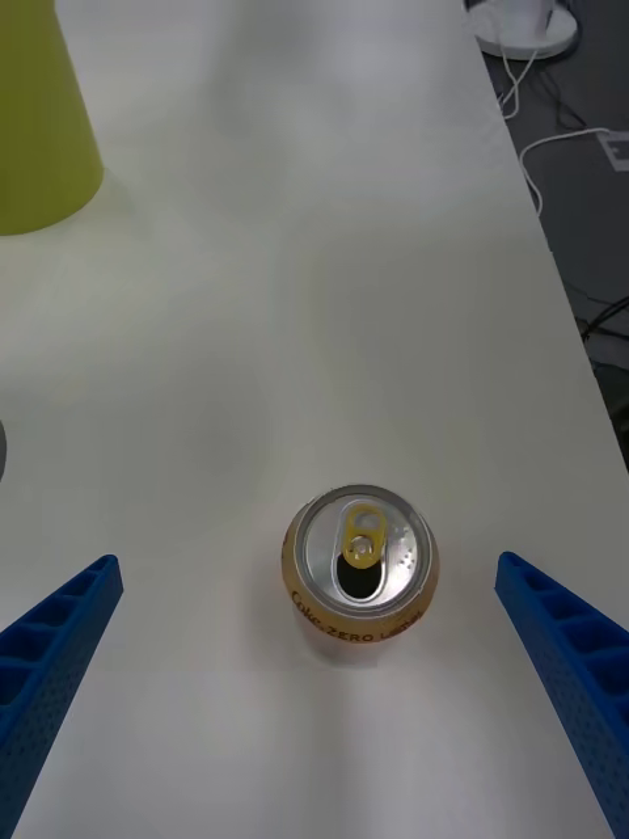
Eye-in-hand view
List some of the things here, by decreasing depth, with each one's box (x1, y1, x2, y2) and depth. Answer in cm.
1. white round base: [468, 0, 578, 60], 221.2 cm
2. black cable: [529, 64, 588, 131], 211.9 cm
3. white cable: [501, 43, 539, 121], 206.5 cm
4. white cable: [519, 127, 611, 218], 172.9 cm
5. yellow-green cylindrical container: [0, 0, 104, 235], 46.5 cm
6. gold soda can: [282, 485, 439, 645], 20.2 cm

